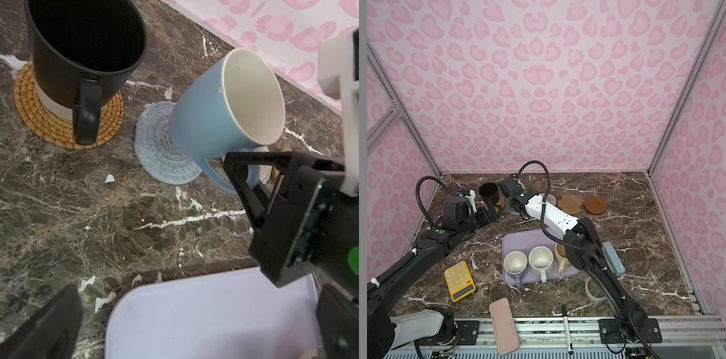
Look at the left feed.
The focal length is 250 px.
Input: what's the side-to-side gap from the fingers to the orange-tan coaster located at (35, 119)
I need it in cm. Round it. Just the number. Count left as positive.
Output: +15
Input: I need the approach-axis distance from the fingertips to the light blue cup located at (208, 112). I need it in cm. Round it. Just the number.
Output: 14
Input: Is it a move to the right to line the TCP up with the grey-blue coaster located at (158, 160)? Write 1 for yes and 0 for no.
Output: 0
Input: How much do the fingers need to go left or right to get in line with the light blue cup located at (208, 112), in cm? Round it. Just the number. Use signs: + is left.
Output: -1
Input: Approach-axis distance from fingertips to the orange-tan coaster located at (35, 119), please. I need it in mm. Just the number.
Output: 172
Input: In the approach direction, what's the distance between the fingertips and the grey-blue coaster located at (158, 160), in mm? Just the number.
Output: 207
